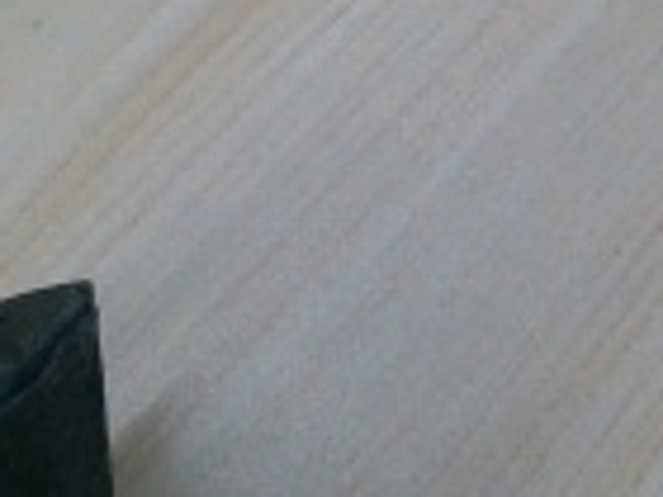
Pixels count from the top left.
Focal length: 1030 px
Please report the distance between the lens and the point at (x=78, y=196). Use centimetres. 12.4 cm.
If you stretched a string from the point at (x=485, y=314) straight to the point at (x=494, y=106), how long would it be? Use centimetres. 2.9 cm.
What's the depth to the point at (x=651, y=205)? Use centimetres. 11.8 cm.
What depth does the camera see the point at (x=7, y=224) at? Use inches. 4.8 in.
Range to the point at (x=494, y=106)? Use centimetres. 12.6 cm.
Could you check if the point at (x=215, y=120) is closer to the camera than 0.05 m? No.
